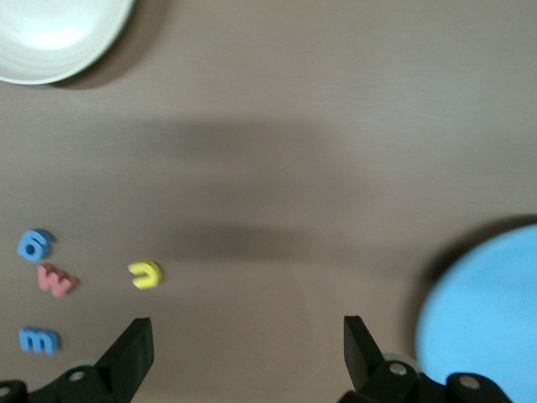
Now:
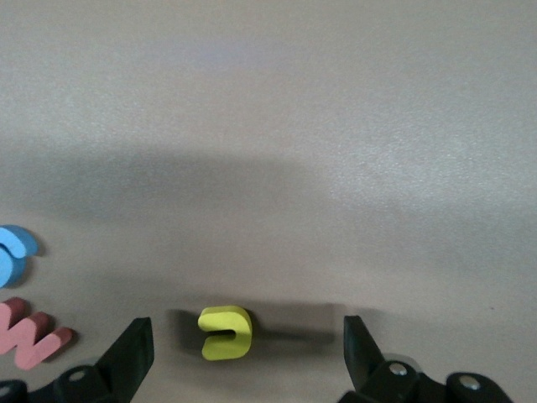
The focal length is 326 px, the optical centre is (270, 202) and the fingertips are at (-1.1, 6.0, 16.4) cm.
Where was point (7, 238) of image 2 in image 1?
[35, 235]
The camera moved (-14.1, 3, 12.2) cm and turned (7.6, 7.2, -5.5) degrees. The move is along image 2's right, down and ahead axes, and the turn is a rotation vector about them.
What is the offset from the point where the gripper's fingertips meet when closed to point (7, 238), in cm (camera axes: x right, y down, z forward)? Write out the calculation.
Match in image 1: (35, 235)
Lens distortion: small
Without the rotation = (35, 235) rotated by (-7.6, -7.2, 5.5) degrees = (-44, 258)
Parallax in x = -44 - 7 = -51 px
Pixels from centre = -44 - 270 = -314 px
Depth = (focal length * move right - pixels from centre * move ahead) / parallax = (326 * (-14.1) - (-314) * 12.2) / (-51) = (-4596.6 - (-3830.8)) / (-51) = -765.8 / (-51) = 15.0 cm
Right of the camera ≈ -12.3 cm
Down from the camera ≈ 1.7 cm
Offset = (right, down, depth) - fingertips = (-12.3, 1.7, 15.0) - (-1.1, 6.0, 16.4) = (-11.2, -4.3, -1.4) cm
Between the fingers? no
